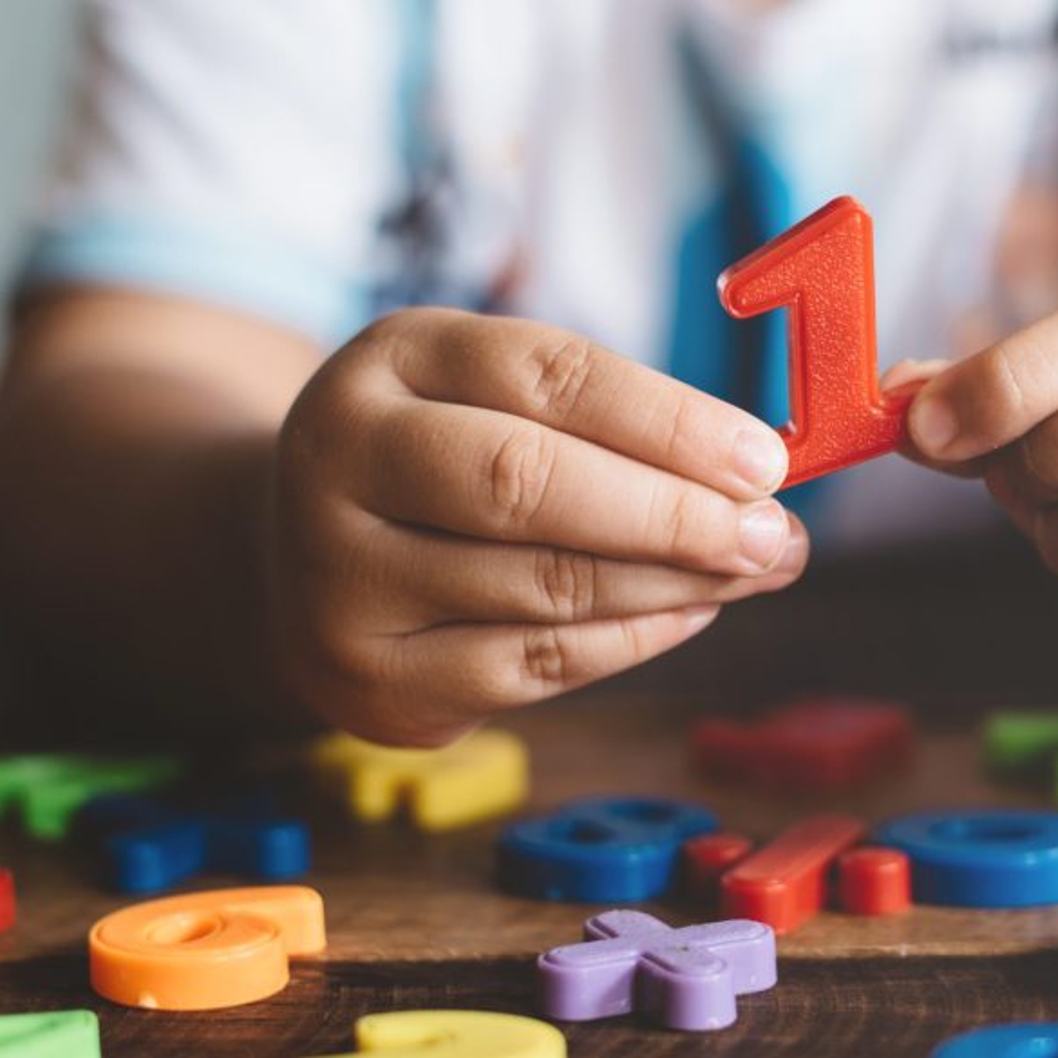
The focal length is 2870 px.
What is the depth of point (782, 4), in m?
0.543
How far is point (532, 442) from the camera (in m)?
0.336
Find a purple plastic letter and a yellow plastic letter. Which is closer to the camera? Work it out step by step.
Purple plastic letter: pixel (659, 970), depth ~ 31.7 cm
Yellow plastic letter: pixel (431, 778), depth ~ 39.9 cm
Comparison: 31.7 < 39.9
Answer: purple plastic letter
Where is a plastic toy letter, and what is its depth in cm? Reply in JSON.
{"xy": [823, 337], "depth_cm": 34.3}
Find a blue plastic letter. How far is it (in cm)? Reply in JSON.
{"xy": [599, 849], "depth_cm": 36.3}
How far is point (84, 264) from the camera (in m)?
0.507
